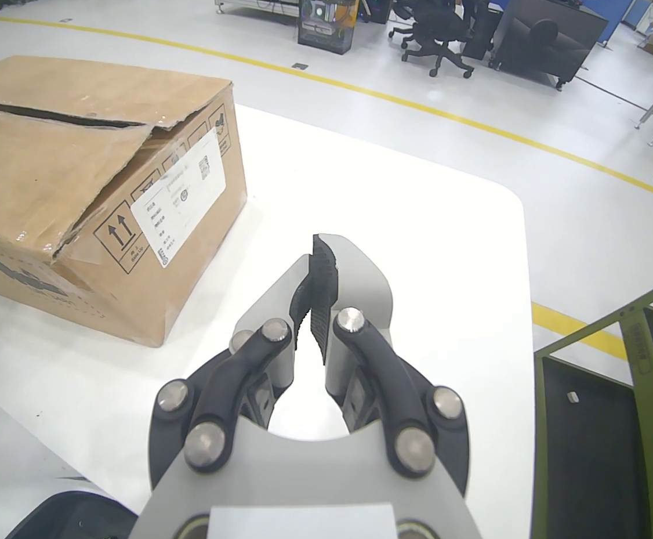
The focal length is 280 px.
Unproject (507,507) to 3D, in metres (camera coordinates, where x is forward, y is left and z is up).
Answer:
(0.243, -0.162, -0.213)

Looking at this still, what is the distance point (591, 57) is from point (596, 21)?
6.067 feet

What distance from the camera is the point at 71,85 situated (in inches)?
9.50

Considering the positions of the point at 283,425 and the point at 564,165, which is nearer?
the point at 283,425

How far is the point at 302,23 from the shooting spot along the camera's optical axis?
2349 millimetres

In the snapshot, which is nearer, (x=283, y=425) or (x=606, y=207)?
(x=283, y=425)

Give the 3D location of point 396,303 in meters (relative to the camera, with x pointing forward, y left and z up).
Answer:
(0.348, -0.085, -0.042)

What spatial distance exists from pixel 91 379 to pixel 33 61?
1.197 feet

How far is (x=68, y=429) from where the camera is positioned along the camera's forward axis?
0.776 ft

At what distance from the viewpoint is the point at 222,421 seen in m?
0.062

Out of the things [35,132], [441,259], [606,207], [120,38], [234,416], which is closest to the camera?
[234,416]

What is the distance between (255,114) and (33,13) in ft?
15.291

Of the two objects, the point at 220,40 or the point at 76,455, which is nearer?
the point at 76,455

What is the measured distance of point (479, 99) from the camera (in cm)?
218.0

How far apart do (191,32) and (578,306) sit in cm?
362.1

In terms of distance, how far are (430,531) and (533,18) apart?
365.5cm

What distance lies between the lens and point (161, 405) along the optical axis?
0.067 m

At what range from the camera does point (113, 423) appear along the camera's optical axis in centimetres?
24.6

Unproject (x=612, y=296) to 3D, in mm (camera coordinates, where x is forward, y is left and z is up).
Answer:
(1194, -1275, -122)

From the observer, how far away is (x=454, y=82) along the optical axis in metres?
2.318

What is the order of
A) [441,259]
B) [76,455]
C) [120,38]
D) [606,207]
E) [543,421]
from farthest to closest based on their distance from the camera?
1. [120,38]
2. [606,207]
3. [543,421]
4. [441,259]
5. [76,455]

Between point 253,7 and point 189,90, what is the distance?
361.5 cm

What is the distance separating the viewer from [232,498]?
0.052m
